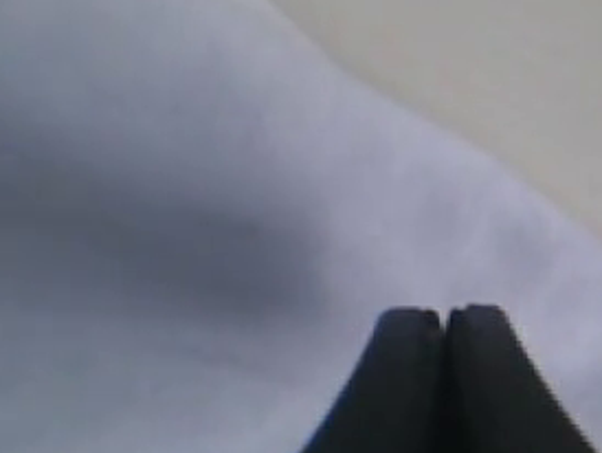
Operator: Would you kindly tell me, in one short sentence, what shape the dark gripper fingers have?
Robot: They are narrow at the tips and widen towards the bottom of the photo.
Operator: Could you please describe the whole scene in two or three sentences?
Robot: A blurry, pale bluish-grey surface that looks like soft fabric fills most of the view, with a darker shadow or fold on the left. A plain beige surface shows in the upper right corner. Two dark gripper fingers reach in from the bottom right.
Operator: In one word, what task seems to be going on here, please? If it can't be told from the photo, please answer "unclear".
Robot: Unclear
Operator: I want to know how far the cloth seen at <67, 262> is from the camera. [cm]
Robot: About 15.4 centimetres
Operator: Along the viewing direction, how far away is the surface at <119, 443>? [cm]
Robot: About 15.3 centimetres
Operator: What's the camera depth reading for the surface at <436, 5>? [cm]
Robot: About 15.8 centimetres
